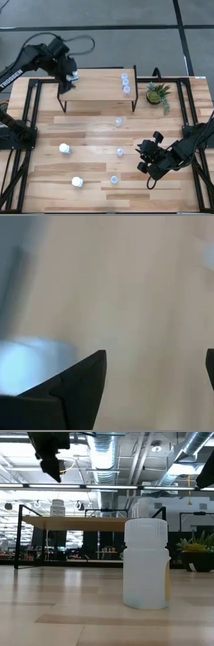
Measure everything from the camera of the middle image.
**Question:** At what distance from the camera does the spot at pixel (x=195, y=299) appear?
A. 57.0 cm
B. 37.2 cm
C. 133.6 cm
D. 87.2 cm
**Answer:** B

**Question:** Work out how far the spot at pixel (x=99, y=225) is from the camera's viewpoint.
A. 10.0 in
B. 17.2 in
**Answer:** B

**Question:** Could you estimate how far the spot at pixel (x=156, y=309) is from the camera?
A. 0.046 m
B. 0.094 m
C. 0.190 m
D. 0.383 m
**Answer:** D

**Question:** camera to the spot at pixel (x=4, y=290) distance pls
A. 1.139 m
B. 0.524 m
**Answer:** A

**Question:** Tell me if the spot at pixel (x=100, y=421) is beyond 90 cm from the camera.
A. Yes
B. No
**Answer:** B

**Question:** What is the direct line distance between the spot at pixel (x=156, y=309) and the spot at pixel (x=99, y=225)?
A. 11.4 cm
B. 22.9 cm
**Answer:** B

